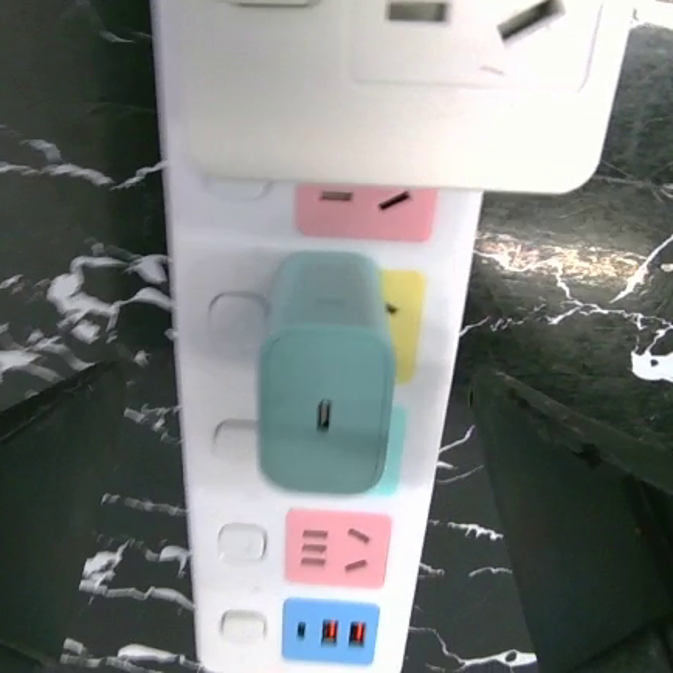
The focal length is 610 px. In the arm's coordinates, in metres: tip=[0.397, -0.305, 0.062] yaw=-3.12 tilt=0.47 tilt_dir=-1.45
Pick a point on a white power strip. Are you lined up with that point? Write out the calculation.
White power strip: at (306, 576)
Going straight down, the gripper lands at: (298, 384)
Offset right in the picture ≈ 0.002 m
Offset up in the picture ≈ -0.088 m
Picture right, in the arm's axes = (cos(yaw), sin(yaw)) = (cos(-3.12), sin(-3.12)) = (-1.000, -0.022)
Picture up, in the arm's axes = (-sin(yaw), cos(yaw)) = (0.022, -1.000)
Move = offset right · picture right + offset up · picture up = 0.002 · (-1.000, -0.022) + (-0.088) · (0.022, -1.000) = (-0.004, 0.088) m
Target = tip + move = (0.397, -0.305) + (-0.004, 0.088) = (0.393, -0.217) m
Length of the move = √((-0.004)² + 0.088²) = 0.088 m
Lined up (within 0.02 m)? 0.088 ≥ 0.02, so no
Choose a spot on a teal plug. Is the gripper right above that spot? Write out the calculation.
Teal plug: at (326, 362)
Going straight down, the gripper lands at: (298, 384)
Offset right in the picture ≈ 0.007 m
Offset up in the picture ≈ 0.020 m
Picture right, in the arm's axes = (cos(yaw), sin(yaw)) = (cos(-3.12), sin(-3.12)) = (-1.000, -0.022)
Picture up, in the arm's axes = (-sin(yaw), cos(yaw)) = (0.022, -1.000)
Move = offset right · picture right + offset up · picture up = 0.007 · (-1.000, -0.022) + 0.020 · (0.022, -1.000) = (-0.007, -0.020) m
Target = tip + move = (0.397, -0.305) + (-0.007, -0.020) = (0.390, -0.325) m
Length of the move = √((-0.007)² + (-0.020)²) = 0.021 m
Lined up (within 0.02 m)? 0.021 ≥ 0.02, so no
